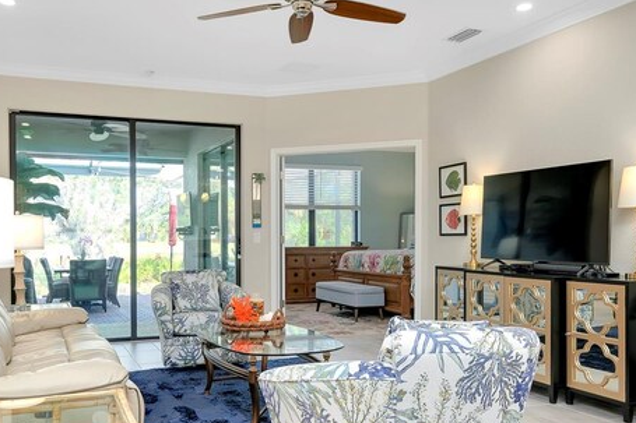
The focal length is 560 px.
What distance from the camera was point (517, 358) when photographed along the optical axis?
181 cm

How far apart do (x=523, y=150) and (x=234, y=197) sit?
3.11 metres

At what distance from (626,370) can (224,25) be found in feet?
12.2

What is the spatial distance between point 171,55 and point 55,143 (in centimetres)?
163

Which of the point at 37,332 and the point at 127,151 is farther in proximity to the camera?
the point at 127,151

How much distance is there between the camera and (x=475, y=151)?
542cm

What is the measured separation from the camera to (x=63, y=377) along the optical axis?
1.94m

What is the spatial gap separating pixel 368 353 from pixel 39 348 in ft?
10.3

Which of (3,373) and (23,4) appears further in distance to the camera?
(23,4)

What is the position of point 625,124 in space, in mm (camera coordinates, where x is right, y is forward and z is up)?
(2081, 4066, 581)

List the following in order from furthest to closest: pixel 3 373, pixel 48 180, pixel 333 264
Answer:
pixel 333 264, pixel 48 180, pixel 3 373

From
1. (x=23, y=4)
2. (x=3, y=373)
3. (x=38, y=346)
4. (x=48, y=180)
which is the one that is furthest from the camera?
(x=48, y=180)

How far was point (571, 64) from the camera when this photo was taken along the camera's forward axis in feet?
14.8

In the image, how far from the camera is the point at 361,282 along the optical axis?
8.38 m

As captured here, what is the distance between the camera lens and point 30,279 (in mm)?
5535

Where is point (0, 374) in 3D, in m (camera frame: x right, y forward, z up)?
(-1.40, 2.35, -0.72)

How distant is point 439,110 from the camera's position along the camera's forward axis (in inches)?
233

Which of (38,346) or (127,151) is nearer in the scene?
(38,346)

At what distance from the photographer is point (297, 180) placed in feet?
33.4

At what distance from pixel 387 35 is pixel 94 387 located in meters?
3.88

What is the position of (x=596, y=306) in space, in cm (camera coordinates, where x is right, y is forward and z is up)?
(176, 370, -61)

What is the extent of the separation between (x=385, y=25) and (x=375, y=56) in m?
0.82

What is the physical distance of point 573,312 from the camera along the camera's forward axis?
3.84 meters
